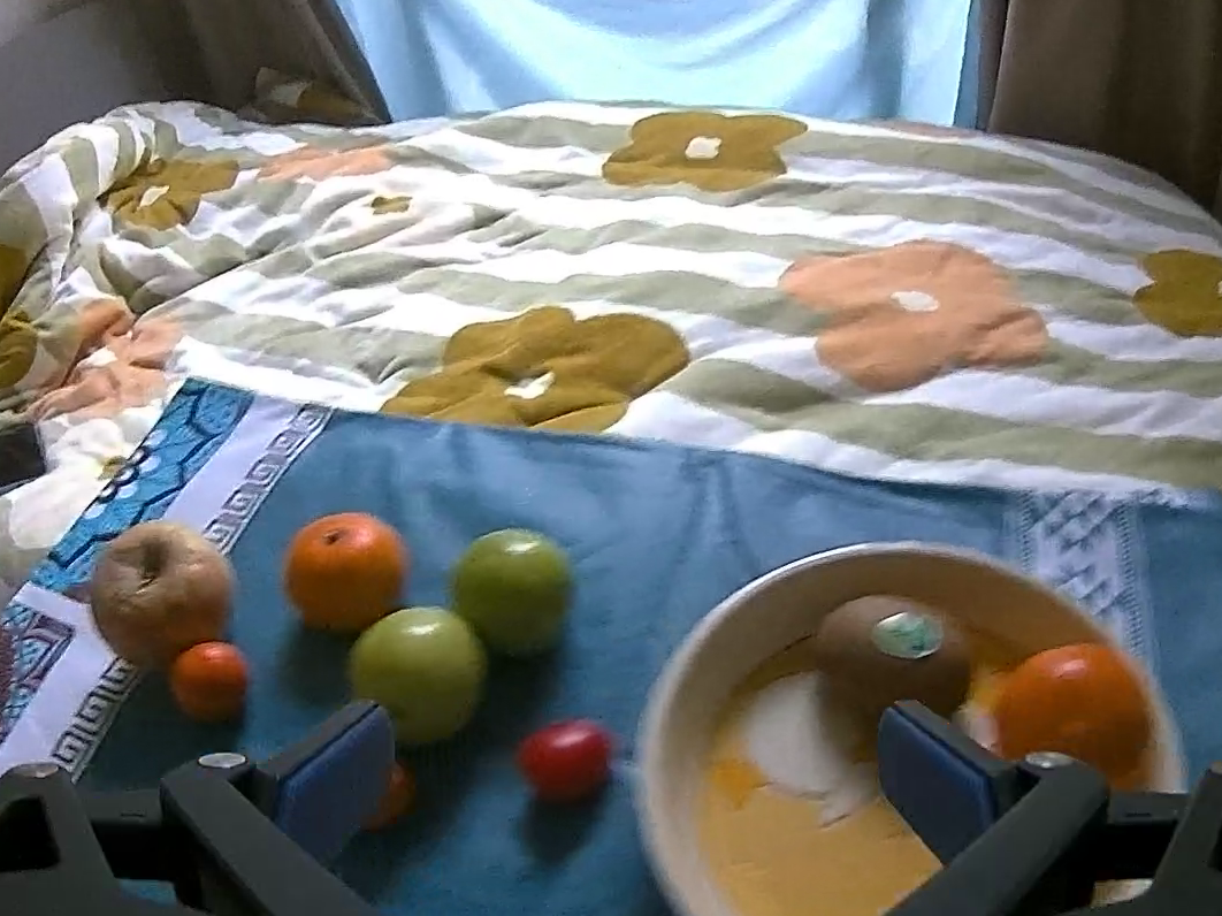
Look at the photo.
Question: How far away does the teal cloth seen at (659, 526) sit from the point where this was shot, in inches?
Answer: About 16.2 in from the camera.

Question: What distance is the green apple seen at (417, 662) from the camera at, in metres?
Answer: Looks like 0.314 m.

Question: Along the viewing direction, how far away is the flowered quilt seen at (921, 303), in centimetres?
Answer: That's 84.4 cm.

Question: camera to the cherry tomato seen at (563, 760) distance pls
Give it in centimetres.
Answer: The depth is 30.2 cm.

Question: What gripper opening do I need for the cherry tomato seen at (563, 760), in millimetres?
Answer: 35 mm wide.

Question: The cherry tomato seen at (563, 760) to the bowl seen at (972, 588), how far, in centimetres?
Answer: Estimated: 17.9 cm.

